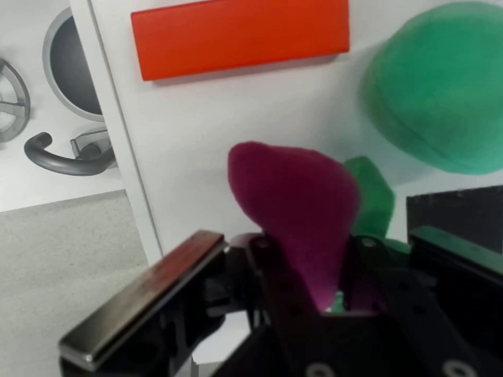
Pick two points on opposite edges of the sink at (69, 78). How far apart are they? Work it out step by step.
Real size: about 13.1 cm
Opposite edges: (52, 22), (80, 115)
Apparent size = sqrt((80 - 52)^2 + (115 - 22)^2) = 97 px
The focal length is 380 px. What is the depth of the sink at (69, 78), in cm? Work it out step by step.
Distance = focal length * real size / apparent size = 380 * 13.1 / 97 = 51.3 cm
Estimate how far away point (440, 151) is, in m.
0.141
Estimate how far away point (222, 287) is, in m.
0.113
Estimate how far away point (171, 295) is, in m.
0.100
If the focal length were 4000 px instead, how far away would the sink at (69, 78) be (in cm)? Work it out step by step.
Distance = focal length * real size / apparent size = 4000 * 13.1 / 97 = 540.2 cm
